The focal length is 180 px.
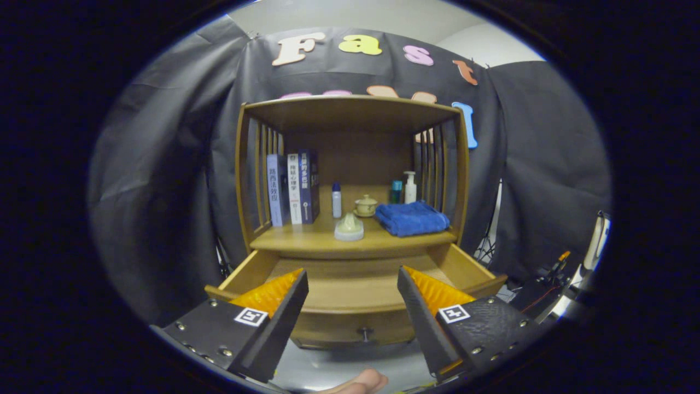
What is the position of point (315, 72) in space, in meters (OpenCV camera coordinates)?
(-0.161, -0.654, 0.554)

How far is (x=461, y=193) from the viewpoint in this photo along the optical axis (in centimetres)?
39.2

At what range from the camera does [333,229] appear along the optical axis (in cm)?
50.6

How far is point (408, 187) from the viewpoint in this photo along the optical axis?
64.9cm

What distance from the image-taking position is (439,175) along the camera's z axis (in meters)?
0.52

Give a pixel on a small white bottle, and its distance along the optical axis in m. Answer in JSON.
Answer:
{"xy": [336, 199], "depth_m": 0.611}

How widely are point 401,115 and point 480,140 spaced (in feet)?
2.16

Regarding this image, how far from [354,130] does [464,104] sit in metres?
0.67

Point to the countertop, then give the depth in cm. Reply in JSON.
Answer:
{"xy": [306, 238], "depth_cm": 43.6}

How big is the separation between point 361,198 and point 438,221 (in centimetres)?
35.2

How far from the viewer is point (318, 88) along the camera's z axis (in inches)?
23.05

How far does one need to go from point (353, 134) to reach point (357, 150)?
7.8cm

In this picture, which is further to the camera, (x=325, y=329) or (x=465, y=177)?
(x=465, y=177)

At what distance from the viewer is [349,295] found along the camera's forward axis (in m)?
0.36

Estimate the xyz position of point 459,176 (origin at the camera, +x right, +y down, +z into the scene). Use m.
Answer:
(0.271, -0.082, 0.397)

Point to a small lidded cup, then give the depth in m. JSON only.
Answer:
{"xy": [366, 206], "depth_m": 0.611}

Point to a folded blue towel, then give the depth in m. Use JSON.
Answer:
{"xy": [412, 218], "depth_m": 0.444}

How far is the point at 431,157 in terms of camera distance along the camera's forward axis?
0.56 metres

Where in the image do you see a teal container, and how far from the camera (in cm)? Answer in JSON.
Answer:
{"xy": [395, 191], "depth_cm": 65.1}

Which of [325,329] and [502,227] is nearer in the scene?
[325,329]

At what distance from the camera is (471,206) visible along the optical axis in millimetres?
803
